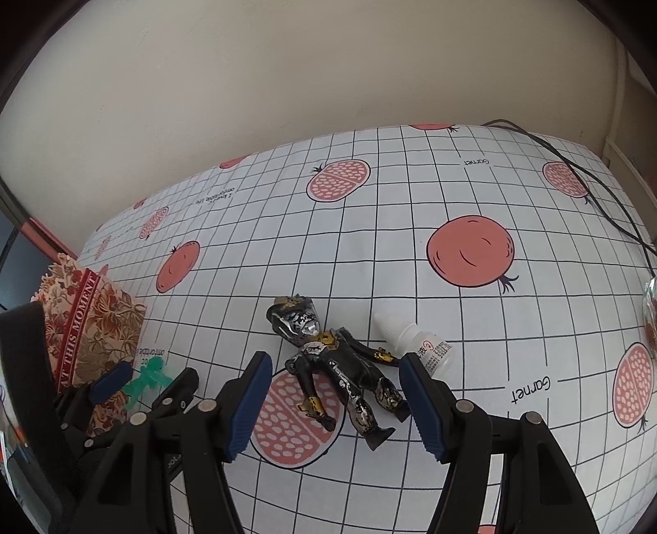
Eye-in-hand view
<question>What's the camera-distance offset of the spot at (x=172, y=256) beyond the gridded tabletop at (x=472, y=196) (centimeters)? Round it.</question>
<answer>8</answer>
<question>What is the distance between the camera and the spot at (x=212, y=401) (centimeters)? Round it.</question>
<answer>7</answer>
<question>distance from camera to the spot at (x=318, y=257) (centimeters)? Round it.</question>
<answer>19</answer>
